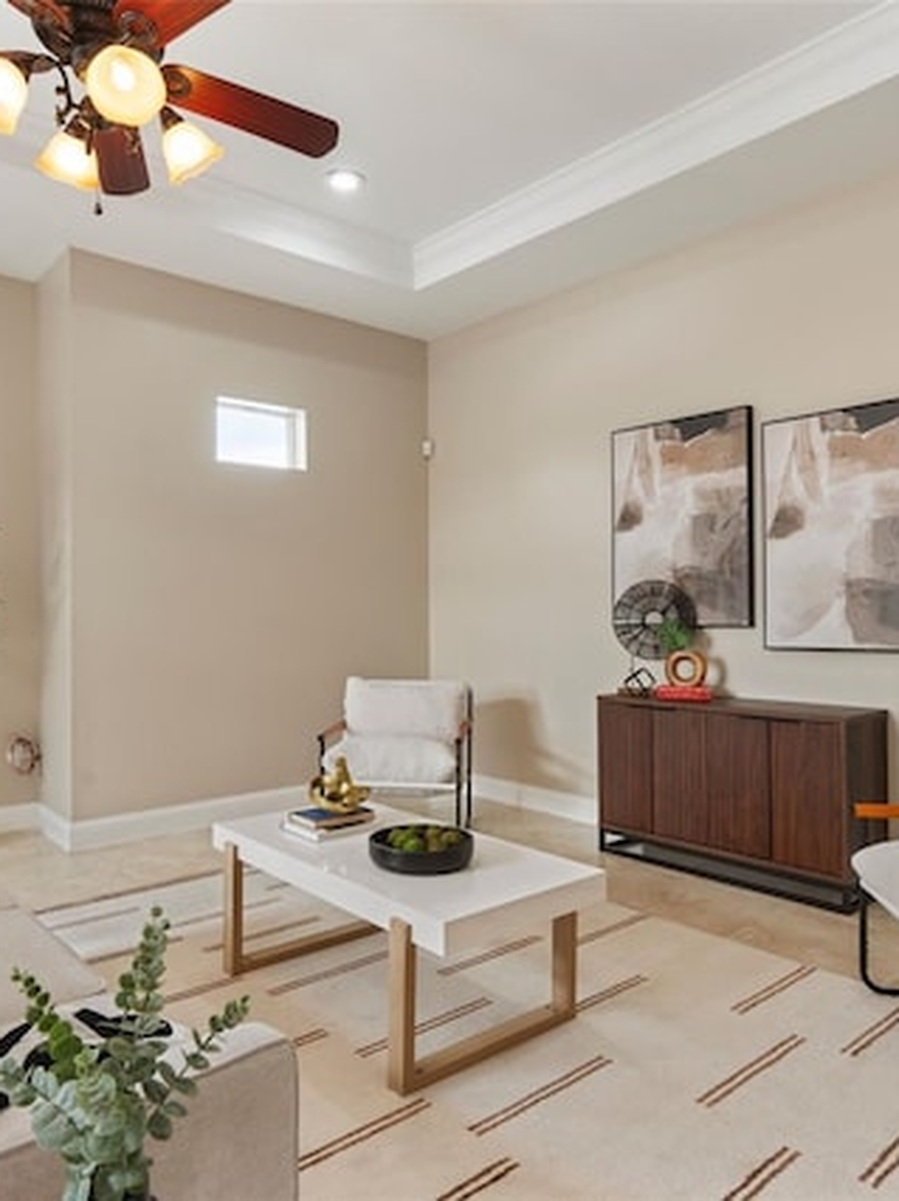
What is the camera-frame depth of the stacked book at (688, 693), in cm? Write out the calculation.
Edges: (654, 692), (714, 693)
True size across the line of sight ≈ 27.6 cm
Size in the image = √((714 − 654)² + (693 − 692)²) = 60 px
Focal length ≈ 860 px
Depth = focal length × true size ÷ size in the image = 860 × 27.6 ÷ 60 = 395.6 cm
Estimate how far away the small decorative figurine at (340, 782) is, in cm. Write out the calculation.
Edges: (308, 790), (370, 790)
True size across the line of sight ≈ 21.0 cm
Size in the image = 370 − 308 = 62 px
Depth = focal length × true size ÷ size in the image = 860 × 21.0 ÷ 62 = 291.3 cm
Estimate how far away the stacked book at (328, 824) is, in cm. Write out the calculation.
Edges: (282, 819), (373, 820)
True size across the line of sight ≈ 30.0 cm
Size in the image = √((373 − 282)² + (820 − 819)²) = 91 px
Depth = focal length × true size ÷ size in the image = 860 × 30.0 ÷ 91 = 283.5 cm
